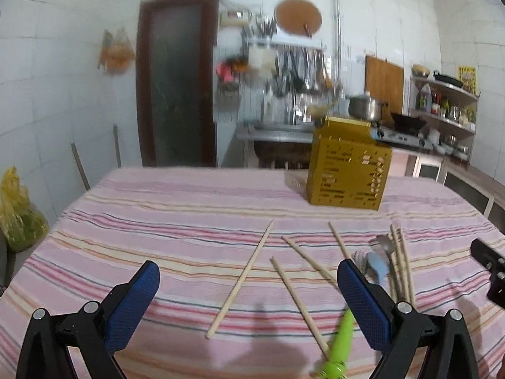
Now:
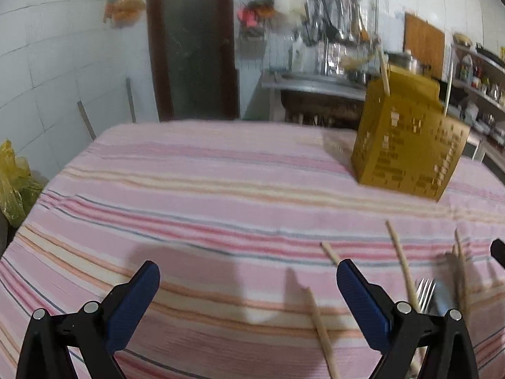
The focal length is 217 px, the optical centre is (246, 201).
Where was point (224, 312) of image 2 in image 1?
[222, 272]
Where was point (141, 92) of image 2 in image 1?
[127, 140]
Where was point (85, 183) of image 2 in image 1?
[106, 206]
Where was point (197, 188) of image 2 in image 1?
[197, 209]
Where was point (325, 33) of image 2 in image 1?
[293, 85]
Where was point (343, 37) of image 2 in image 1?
[309, 87]
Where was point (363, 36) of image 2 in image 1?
[327, 84]
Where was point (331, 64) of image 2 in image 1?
[299, 113]
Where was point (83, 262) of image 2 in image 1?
[117, 252]
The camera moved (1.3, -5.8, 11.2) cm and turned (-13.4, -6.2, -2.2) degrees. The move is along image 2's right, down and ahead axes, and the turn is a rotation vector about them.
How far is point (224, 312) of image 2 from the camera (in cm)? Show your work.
Same point in image 1: (222, 272)
Lens distortion: too large to triangulate
Depth ≈ 14.2 cm
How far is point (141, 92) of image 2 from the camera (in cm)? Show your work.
Same point in image 1: (127, 140)
Lens distortion: too large to triangulate
Depth ≈ 140.1 cm
